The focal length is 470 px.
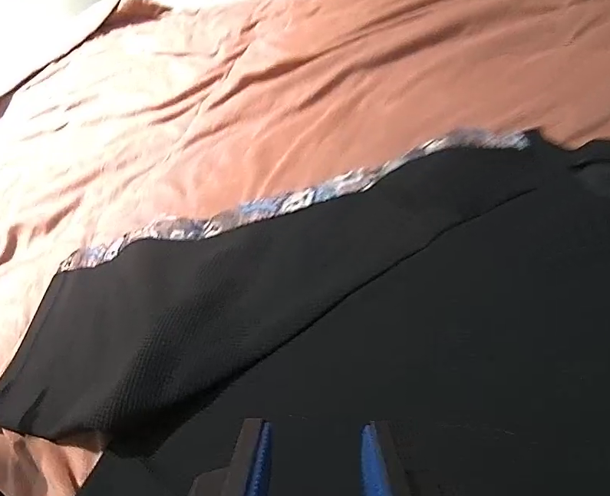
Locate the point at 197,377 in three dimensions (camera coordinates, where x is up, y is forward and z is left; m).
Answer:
(-0.099, 0.357, 0.084)

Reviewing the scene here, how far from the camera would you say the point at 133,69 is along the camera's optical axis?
825mm

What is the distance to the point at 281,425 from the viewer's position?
0.313 meters

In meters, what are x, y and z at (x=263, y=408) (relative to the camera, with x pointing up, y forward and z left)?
(-0.113, 0.328, 0.030)

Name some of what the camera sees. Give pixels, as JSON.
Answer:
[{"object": "sleeve", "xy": [139, 350]}]

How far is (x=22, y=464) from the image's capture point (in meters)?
0.368

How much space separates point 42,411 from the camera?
39.1cm

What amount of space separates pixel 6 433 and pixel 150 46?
0.761 meters

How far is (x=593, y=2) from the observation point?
40.1 centimetres

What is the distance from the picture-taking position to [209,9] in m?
0.900

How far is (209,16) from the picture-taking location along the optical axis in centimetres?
88.1

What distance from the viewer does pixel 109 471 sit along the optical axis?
0.322 metres
